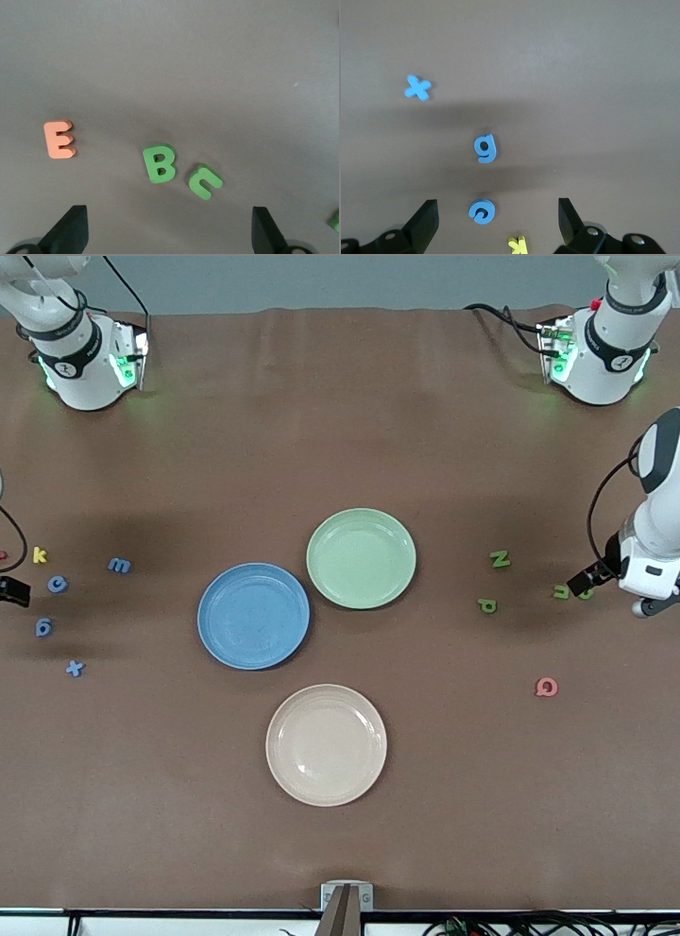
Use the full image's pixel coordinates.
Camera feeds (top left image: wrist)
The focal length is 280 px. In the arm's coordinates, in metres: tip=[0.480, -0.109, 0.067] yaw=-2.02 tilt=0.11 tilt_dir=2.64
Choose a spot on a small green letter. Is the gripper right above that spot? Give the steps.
Small green letter: at (195, 180)
Going straight down, the gripper lands at: (175, 174)
Offset right in the image ≈ 0.018 m
Offset up in the image ≈ -0.007 m
Image right, in the arm's axes = (cos(yaw), sin(yaw)) = (cos(-2.02), sin(-2.02)) = (-0.434, -0.901)
Image up, in the arm's axes = (-sin(yaw), cos(yaw)) = (0.901, -0.434)
Move = offset right × image right + offset up × image up = 0.018 × (-0.434, -0.901) + (-0.007) × (0.901, -0.434) = (-0.014, -0.013) m
Goal = tip + move = (0.480, -0.109) + (-0.014, -0.013) = (0.466, -0.122) m
Distance to move = √((-0.014)² + (-0.013)²) = 0.019 m
Lined up (within 0.02 m)? 0.019 < 0.02, so yes
